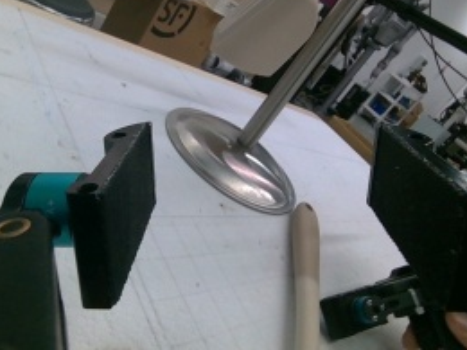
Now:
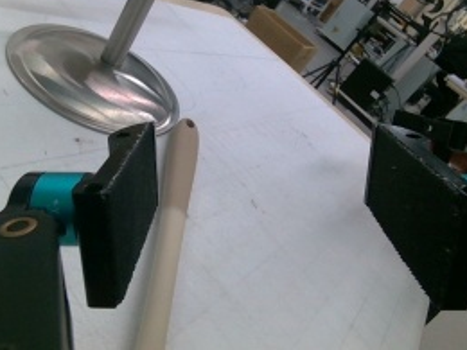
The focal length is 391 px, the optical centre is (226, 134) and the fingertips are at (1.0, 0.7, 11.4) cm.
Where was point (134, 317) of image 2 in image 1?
out of view
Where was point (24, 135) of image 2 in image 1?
[184, 193]
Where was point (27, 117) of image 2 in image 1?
[185, 179]
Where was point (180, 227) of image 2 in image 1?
[316, 296]
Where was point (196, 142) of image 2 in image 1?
[317, 225]
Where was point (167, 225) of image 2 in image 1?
[305, 290]
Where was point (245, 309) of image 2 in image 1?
out of view
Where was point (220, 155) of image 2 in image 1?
[332, 241]
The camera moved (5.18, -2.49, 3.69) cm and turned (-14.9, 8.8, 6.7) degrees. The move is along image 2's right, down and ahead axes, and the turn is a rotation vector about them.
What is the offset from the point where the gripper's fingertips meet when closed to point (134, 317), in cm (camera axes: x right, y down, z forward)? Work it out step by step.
In image 1: out of view, so can't triangulate
Depth by eye ≈ 19.0 cm
Right of the camera = (x − centre x) × depth / focal length = (134 − 226) × 19.0 / 391 = -4.5 cm
Down from the camera = (y − centre y) × depth / focal length = (317 − 134) × 19.0 / 391 = 8.9 cm
From the fingertips = (right, down, depth) − fingertips = (-4.5, 8.9, 19.0) − (1.0, 0.7, 11.4) = (-5.5, 8.2, 7.6) cm
Between the fingers? no
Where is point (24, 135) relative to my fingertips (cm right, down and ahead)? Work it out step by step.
In image 1: (184, 193)
Lens distortion: small
With the camera's turn undone = (184, 193) rotated by (14.9, -8.8, -6.7) degrees = (123, 99)
Parallax in x = 123 − 24 = 99 px
Pixels from centre = 123 − 226 = -103 px
Depth = (focal length × move right − pixels from centre × move ahead) / parallax = (391 × 5.18 − (-103) × 3.69) / 99 = (2025.38 − (-380.07)) / 99 = 2405.45 / 99 = 24.3 cm
Right of the camera = (x − centre x) × depth / focal length = (24 − 226) × 24.3 / 391 = -12.6 cm
Down from the camera = (y − centre y) × depth / focal length = (135 − 134) × 24.3 / 391 = 0.1 cm
From the fingertips = (right, down, depth) − fingertips = (-12.6, 0.1, 24.3) − (1.0, 0.7, 11.4) = (-13.6, -0.6, 12.9) cm
Between the fingers? no
